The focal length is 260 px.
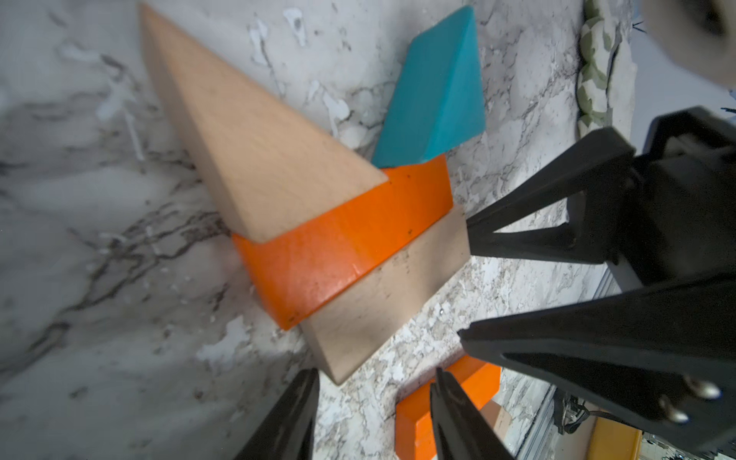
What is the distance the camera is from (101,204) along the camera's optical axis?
0.058 meters

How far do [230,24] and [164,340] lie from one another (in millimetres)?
81

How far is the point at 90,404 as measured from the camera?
61mm

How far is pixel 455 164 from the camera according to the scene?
0.144 metres

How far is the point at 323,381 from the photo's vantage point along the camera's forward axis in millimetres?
103

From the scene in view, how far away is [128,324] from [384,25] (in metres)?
0.124

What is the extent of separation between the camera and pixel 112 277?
6.1 cm

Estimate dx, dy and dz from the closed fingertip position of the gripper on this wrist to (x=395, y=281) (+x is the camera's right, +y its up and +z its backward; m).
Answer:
(0.008, 0.035, 0.008)

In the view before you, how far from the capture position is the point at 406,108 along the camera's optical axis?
0.097 m

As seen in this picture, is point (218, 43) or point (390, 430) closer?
point (218, 43)

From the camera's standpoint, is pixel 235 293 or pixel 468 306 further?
pixel 468 306

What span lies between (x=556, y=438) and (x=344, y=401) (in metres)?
0.416

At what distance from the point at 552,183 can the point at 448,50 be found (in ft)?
0.207

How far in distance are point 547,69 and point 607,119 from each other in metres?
0.193

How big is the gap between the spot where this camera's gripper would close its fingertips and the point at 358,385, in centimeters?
2.4

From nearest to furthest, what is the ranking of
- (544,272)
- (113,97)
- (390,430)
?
(113,97) → (390,430) → (544,272)

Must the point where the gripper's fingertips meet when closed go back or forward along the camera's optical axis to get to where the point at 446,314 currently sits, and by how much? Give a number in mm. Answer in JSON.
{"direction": "forward", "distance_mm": 59}

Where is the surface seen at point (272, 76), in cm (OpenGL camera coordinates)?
(-3.0, 4.5, -7.8)

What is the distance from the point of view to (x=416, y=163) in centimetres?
8.7

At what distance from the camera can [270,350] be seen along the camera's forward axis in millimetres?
87

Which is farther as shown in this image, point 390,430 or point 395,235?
point 390,430

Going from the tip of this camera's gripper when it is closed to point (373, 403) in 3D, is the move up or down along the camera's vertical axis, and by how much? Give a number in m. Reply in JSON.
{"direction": "down", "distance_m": 0.025}

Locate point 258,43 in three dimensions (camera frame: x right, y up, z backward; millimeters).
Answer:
(-33, 52, -74)

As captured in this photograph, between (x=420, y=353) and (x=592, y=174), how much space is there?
11.0 centimetres

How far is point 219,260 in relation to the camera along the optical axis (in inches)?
2.93

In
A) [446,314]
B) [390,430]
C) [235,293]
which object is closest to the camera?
[235,293]

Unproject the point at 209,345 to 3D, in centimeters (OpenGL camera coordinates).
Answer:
(-4.7, -3.1, -7.5)
